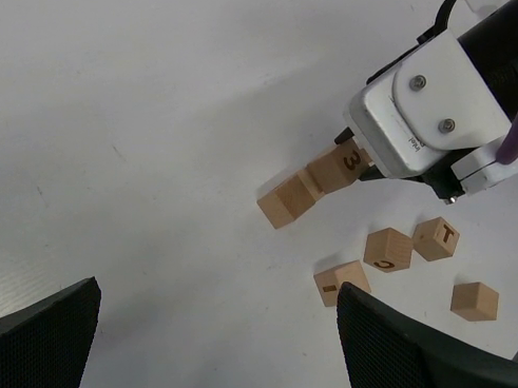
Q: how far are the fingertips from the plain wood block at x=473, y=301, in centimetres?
35.5 cm
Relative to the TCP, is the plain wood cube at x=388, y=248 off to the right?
yes
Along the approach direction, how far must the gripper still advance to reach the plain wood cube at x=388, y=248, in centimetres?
14.9 cm
